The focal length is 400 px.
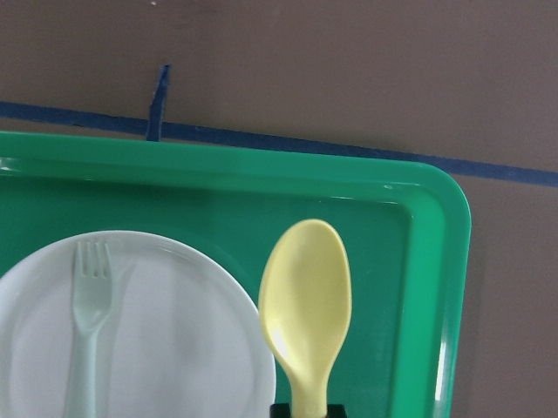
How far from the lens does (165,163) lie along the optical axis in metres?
0.23

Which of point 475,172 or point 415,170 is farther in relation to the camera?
point 475,172

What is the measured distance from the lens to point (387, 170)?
231 millimetres

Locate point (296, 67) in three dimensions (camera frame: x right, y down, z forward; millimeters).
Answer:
(11, -91, 256)

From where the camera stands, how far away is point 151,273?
0.25 meters

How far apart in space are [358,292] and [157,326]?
0.430 ft

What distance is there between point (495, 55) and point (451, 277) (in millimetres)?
148

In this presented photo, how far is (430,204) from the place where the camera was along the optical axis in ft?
0.79

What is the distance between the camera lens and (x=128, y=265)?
25.1 centimetres

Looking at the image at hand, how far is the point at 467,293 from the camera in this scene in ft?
0.89

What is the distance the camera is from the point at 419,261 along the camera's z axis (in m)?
0.26

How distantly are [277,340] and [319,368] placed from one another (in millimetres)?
18

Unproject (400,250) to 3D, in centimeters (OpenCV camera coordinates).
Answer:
(8.0, 2.6, 26.6)

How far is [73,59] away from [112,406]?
217 millimetres

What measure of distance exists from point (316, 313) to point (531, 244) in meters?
0.19

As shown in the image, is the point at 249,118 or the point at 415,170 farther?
the point at 249,118

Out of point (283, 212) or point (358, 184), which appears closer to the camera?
point (358, 184)

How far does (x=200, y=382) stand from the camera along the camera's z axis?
0.846 feet

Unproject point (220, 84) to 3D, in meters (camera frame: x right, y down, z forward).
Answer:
(-0.037, -0.079, 0.255)

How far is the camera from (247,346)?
0.26 m

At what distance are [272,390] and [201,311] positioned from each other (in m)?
0.07
